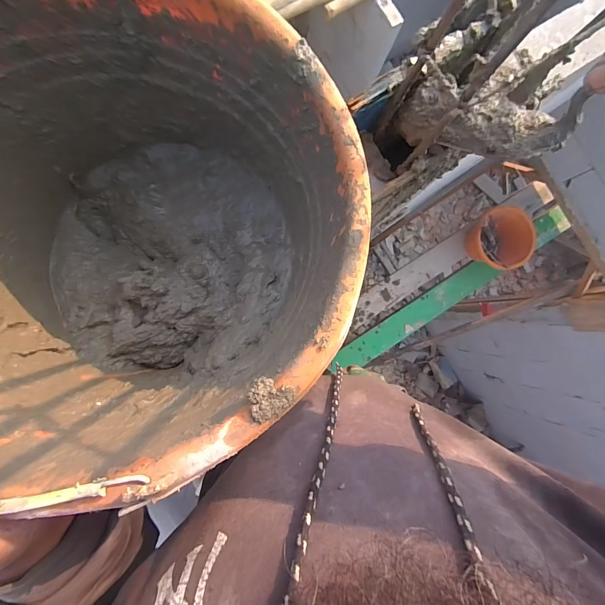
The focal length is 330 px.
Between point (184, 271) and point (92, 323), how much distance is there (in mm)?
95

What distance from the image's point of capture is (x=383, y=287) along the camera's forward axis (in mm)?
1485

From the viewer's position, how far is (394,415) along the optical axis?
334 mm

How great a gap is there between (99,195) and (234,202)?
13.6 centimetres

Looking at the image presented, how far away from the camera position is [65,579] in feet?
0.735

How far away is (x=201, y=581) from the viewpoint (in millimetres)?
198

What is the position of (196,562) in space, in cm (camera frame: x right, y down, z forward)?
(-6.9, 16.9, 21.2)

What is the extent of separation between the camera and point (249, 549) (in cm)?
20.5

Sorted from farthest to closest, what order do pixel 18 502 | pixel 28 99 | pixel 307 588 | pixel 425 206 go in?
pixel 425 206 > pixel 28 99 > pixel 307 588 > pixel 18 502

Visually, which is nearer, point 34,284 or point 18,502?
point 18,502

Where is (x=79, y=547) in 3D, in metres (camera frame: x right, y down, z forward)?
(-0.155, 0.170, 0.227)

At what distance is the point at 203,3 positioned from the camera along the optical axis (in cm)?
17.1

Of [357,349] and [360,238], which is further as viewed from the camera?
[357,349]

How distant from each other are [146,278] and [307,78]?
0.194 m

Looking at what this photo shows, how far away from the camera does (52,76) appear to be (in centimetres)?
21.1

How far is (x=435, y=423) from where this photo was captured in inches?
13.43

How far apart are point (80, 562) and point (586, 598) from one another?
0.310m

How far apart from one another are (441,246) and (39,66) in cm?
151.2

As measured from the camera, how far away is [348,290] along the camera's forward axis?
0.560 feet

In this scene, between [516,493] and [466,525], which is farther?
[516,493]

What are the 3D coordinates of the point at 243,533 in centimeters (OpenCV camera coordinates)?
(-3.9, 15.5, 21.9)

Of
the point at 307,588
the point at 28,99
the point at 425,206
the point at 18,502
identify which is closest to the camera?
the point at 18,502

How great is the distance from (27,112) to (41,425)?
0.206 metres
